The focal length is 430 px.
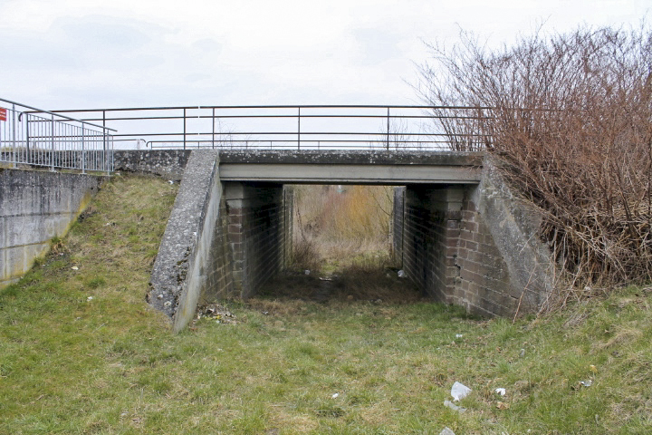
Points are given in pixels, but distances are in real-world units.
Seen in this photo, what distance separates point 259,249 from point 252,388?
6.25 meters

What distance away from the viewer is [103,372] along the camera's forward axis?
4.68m

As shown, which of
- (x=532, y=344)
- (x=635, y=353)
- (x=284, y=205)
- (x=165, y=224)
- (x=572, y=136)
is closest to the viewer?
(x=635, y=353)

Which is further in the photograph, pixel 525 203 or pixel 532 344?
pixel 525 203

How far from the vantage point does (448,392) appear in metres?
4.47

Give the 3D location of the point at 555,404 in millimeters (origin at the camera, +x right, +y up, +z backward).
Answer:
(2048, -1668, -3832)

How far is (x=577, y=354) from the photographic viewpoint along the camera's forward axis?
445 cm

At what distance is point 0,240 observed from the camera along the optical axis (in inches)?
239

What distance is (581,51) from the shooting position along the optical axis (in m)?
8.62

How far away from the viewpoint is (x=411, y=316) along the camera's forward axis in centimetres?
815

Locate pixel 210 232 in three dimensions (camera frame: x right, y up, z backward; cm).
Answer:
(-208, -27, -774)

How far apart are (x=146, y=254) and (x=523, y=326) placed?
5.97 metres

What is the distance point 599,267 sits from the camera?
5.86m

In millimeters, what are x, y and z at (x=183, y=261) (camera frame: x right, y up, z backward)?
(-2183, -672, -6574)

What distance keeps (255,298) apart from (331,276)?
4392 mm

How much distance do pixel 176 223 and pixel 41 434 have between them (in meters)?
3.93

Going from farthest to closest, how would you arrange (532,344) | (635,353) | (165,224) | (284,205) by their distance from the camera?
(284,205) > (165,224) > (532,344) > (635,353)

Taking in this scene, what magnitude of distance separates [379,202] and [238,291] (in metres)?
13.4

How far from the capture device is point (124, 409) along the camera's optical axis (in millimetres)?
4031

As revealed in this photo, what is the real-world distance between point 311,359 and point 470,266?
415 cm

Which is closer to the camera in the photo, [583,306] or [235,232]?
[583,306]

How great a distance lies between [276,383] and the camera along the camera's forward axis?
4.75 m

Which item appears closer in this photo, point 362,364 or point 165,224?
point 362,364
